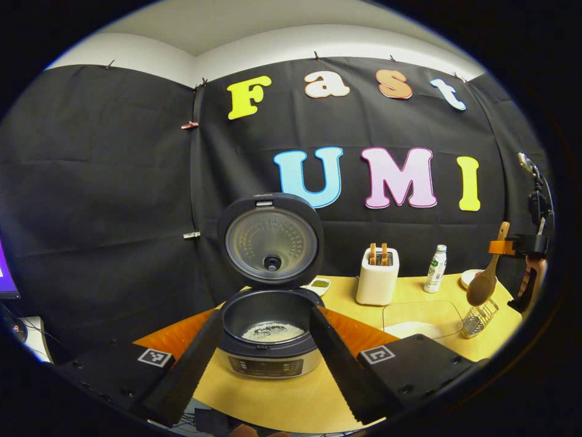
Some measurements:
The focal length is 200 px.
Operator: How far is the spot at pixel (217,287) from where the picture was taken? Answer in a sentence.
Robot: The depth of the spot at pixel (217,287) is 104.9 centimetres.
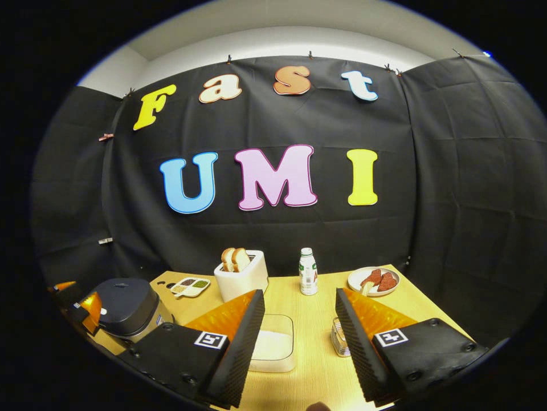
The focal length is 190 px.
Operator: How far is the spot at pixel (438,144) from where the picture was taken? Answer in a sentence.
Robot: The depth of the spot at pixel (438,144) is 66.4 centimetres.
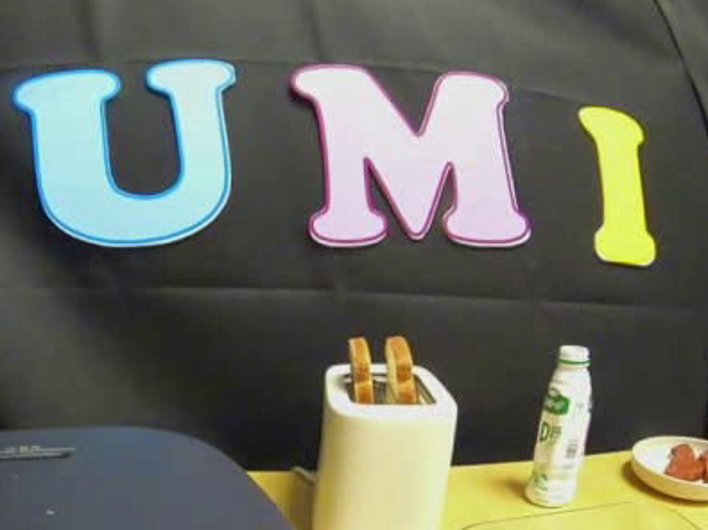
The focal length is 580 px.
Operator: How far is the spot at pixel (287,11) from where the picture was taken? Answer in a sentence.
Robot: The depth of the spot at pixel (287,11) is 85.2 centimetres.
